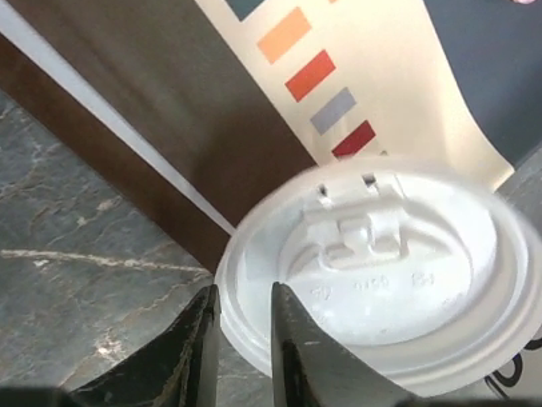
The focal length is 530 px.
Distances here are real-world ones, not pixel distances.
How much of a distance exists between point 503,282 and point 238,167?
0.082 meters

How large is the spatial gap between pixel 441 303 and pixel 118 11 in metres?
0.115

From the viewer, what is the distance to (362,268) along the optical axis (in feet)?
0.474

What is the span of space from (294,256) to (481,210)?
0.052 m

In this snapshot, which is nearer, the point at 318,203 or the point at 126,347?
the point at 318,203

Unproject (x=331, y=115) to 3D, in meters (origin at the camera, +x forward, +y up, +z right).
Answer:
(0.154, 0.025, 0.017)

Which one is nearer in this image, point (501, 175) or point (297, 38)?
point (297, 38)

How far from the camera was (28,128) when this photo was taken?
0.390 feet

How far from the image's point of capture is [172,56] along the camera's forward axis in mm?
125

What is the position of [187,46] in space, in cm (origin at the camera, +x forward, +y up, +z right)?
(12.6, 3.7, -2.0)

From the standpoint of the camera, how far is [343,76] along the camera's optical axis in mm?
150

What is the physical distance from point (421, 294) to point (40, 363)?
0.370ft

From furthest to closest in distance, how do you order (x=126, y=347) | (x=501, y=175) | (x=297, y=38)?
(x=501, y=175)
(x=126, y=347)
(x=297, y=38)

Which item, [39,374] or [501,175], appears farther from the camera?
[501,175]

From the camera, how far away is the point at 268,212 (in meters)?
0.137

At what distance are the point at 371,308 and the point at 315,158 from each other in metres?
0.047

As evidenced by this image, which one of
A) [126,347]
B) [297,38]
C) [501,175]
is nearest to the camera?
[297,38]

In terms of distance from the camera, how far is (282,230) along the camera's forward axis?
14.2 centimetres

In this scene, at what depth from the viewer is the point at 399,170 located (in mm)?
136

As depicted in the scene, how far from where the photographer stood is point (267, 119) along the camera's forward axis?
145 mm

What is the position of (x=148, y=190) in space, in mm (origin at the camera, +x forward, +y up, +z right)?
(139, 3, -33)

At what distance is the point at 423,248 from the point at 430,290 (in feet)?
0.047

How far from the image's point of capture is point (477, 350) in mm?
156
